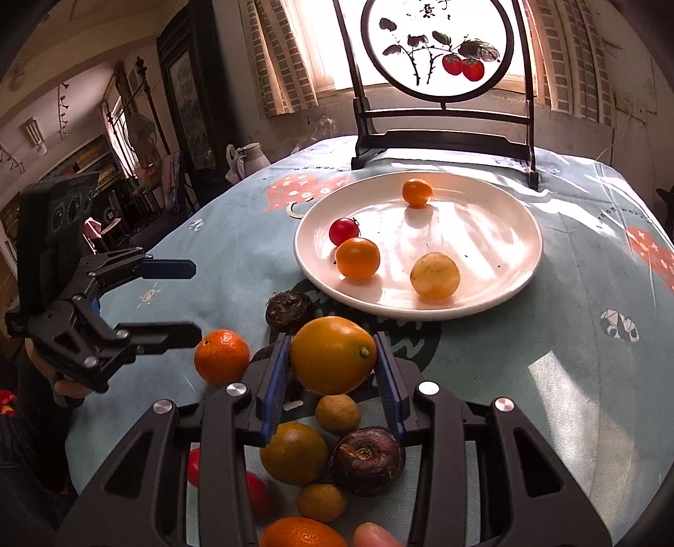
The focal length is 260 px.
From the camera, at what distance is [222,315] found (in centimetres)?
24.7

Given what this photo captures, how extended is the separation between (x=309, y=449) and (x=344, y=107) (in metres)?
1.30

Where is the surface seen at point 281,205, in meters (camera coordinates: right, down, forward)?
(-0.084, -0.111, 0.403)

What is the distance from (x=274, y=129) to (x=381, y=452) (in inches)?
62.85

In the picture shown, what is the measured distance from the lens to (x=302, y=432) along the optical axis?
0.12 m

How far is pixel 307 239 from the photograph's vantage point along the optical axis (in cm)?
26.8

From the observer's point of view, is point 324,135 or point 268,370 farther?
point 324,135

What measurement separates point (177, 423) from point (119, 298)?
1.310ft

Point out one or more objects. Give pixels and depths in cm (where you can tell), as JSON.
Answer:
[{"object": "white oval plate", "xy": [505, 210], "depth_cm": 24.8}, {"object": "dark brown water chestnut", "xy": [365, 459]}, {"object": "yellow-orange citrus fruit", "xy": [332, 354], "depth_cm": 10.1}, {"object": "cherry tomato", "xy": [343, 230], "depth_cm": 26.3}, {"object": "dark wooden screen", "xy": [442, 139], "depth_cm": 42.4}]

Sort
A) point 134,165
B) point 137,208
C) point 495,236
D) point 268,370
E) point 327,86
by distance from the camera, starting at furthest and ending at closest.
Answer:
point 137,208, point 134,165, point 327,86, point 495,236, point 268,370

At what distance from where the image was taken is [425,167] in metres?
0.41

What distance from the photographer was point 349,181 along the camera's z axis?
1.372 feet

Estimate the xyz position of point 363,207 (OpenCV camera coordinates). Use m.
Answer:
(0.039, -0.089, 0.332)

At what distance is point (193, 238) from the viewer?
0.39 m

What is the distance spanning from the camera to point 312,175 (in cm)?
47.8

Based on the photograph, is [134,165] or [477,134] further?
[134,165]

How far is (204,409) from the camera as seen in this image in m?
0.07

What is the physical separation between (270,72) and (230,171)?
1.781 feet
